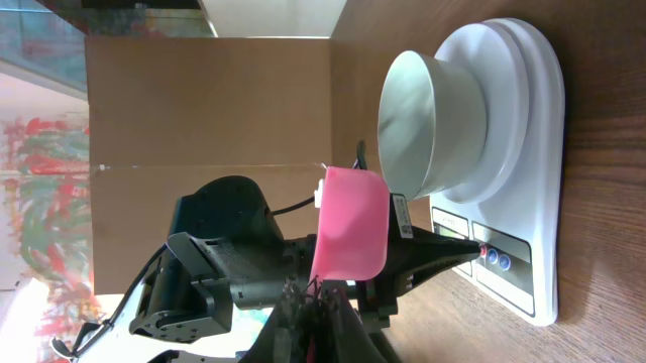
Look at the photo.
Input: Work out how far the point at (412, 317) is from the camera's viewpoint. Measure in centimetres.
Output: approx. 47.5 cm
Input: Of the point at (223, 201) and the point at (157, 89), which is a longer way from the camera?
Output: the point at (157, 89)
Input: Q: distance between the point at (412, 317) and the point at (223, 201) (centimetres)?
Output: approx. 36.7 cm
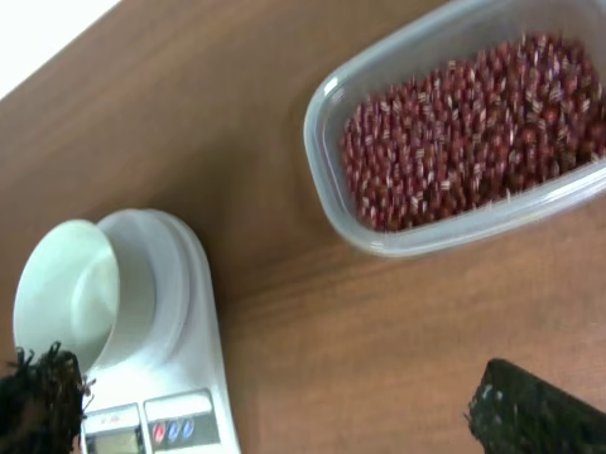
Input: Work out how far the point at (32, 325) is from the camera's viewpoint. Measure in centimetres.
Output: approx. 31.4 cm
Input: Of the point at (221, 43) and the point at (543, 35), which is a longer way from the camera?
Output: the point at (221, 43)
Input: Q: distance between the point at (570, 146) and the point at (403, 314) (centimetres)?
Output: approx. 13.2 cm
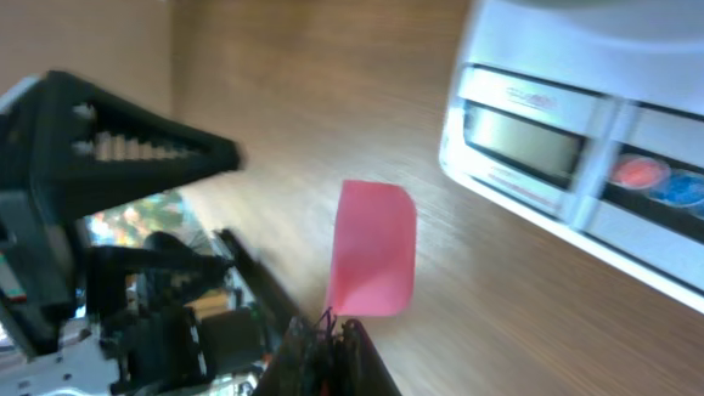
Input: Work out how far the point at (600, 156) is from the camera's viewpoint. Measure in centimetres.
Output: approx. 15.6 cm
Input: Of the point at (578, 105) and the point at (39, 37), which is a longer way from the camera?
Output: the point at (39, 37)
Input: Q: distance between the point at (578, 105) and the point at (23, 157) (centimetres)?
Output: approx. 19.9 cm
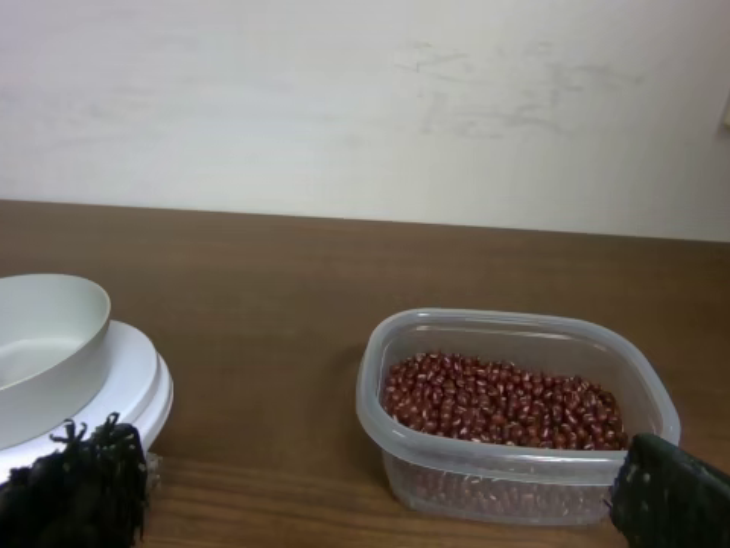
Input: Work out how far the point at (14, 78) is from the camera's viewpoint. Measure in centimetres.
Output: approx. 60.3 cm
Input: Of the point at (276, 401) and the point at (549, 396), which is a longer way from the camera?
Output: the point at (276, 401)
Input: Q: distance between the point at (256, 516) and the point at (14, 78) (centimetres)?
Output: approx. 60.9 cm
